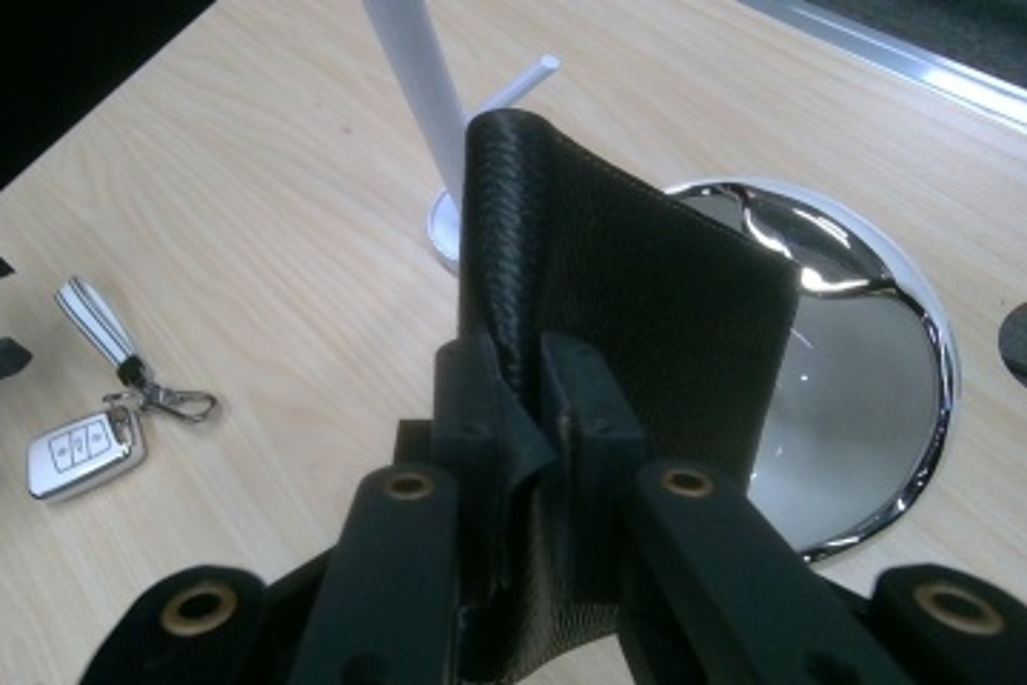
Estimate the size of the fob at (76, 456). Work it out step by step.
Actual size: about 6.7 cm
Edges: (30, 475), (141, 431)
Size in the image = sqrt((141 - 30)^2 + (475 - 431)^2) = 119 px
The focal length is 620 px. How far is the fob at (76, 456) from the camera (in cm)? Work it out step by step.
Distance = focal length * actual size / size in the image = 620 * 6.7 / 119 = 34.9 cm
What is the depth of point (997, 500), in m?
0.242
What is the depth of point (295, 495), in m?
0.315
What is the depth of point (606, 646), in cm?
25.3
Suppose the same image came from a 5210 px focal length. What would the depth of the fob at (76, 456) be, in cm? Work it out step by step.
Distance = focal length * actual size / size in the image = 5210 * 6.7 / 119 = 293.3 cm
